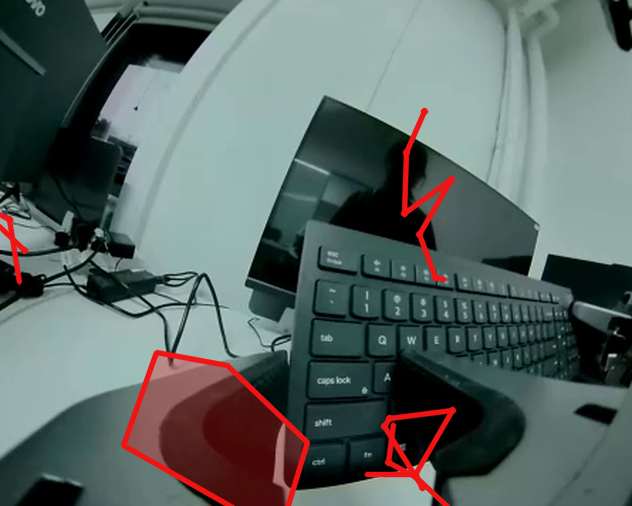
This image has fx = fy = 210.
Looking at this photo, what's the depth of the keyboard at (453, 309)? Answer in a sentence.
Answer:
The estimated depth of the keyboard at (453, 309) from the camera is 9.9 centimetres.
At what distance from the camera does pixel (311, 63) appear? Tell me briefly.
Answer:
The distance from the camera to pixel (311, 63) is 54.1 centimetres.
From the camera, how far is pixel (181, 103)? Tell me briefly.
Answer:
Looking through the camera, pixel (181, 103) is about 49.2 centimetres away.
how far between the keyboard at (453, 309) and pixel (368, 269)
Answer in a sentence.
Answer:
The real-world distance between the keyboard at (453, 309) and pixel (368, 269) is approximately 5.4 centimetres.
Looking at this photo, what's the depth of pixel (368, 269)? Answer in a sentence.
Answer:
From where the picture was taken, pixel (368, 269) is about 9.9 centimetres away.
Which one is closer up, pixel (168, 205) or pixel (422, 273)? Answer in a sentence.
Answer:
Out of pixel (168, 205) and pixel (422, 273), closest to the camera is pixel (422, 273).
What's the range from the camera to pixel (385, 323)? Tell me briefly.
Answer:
Pixel (385, 323) is at a depth of 9.5 centimetres.
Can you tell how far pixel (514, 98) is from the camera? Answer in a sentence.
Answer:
From the look of it, pixel (514, 98) is 56.7 centimetres from the camera.
